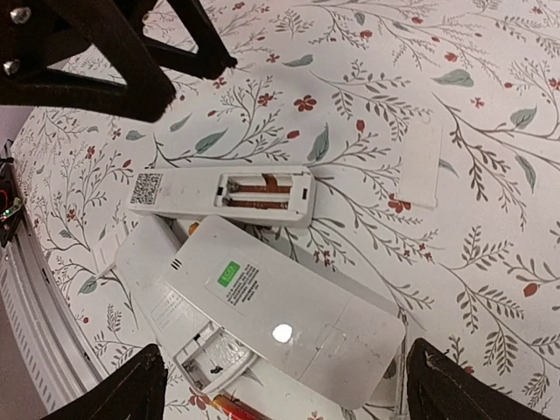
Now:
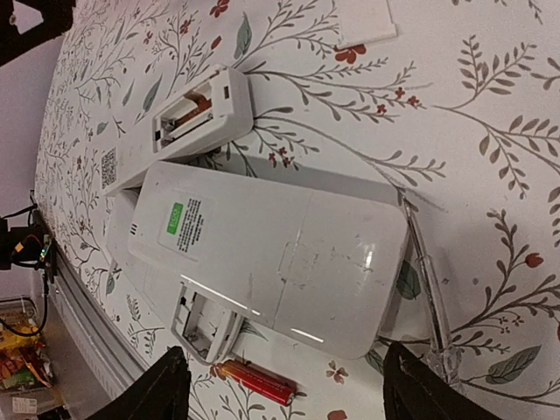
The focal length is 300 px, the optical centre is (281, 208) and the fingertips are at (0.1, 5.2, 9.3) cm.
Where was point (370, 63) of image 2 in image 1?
[410, 218]
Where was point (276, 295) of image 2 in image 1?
[309, 357]
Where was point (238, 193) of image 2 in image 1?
[294, 277]
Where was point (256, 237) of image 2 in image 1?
[303, 314]
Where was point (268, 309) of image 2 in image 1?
[300, 365]
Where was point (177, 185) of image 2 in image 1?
[237, 247]
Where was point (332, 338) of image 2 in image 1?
[341, 393]
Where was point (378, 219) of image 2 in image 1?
[390, 326]
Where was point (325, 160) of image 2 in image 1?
[357, 273]
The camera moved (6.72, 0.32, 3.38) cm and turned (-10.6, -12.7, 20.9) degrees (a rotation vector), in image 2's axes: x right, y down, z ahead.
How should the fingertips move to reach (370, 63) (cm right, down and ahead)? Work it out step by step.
In image 1: (410, 218)
Lens distortion: large, but it mostly cancels out here
With the camera's turn undone = (410, 218) rotated by (10.6, 12.7, -20.9) degrees = (485, 93)
Shift in x = 485 - 370 = 115 px
Pixels from centre = 485 - 281 = 204 px
Depth = (focal length * move right - pixels from centre * move ahead) / shift = (300 * 6.72 - 204 * 3.38) / 115 = (2016 - 689.52) / 115 = 1326.48 / 115 = 11.5 cm
Right of the camera ≈ 3.9 cm
Down from the camera ≈ -6.2 cm
Offset = (right, down, depth) - fingertips = (3.9, -6.2, 11.5) - (0.1, 5.2, 9.3) = (3.8, -11.4, 2.2) cm
Between the fingers? no
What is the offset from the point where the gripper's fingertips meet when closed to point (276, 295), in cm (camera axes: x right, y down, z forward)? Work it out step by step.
In image 1: (309, 357)
Lens distortion: large, but it mostly cancels out here
With the camera's turn undone = (309, 357) rotated by (10.6, 12.7, -20.9) degrees = (415, 270)
Shift in x = 415 - 276 = 139 px
Pixels from centre = 415 - 281 = 134 px
Depth = (focal length * move right - pixels from centre * move ahead) / shift = (300 * 6.72 - 134 * 3.38) / 139 = (2016 - 452.92) / 139 = 1563.08 / 139 = 11.2 cm
Right of the camera = (x - centre x) * depth / focal length = (276 - 281) * 11.2 / 300 = -0.2 cm
Down from the camera = (y - centre y) * depth / focal length = (295 - 208) * 11.2 / 300 = 3.2 cm
Offset = (right, down, depth) - fingertips = (-0.2, 3.2, 11.2) - (0.1, 5.2, 9.3) = (-0.3, -2.0, 1.9) cm
Between the fingers? no
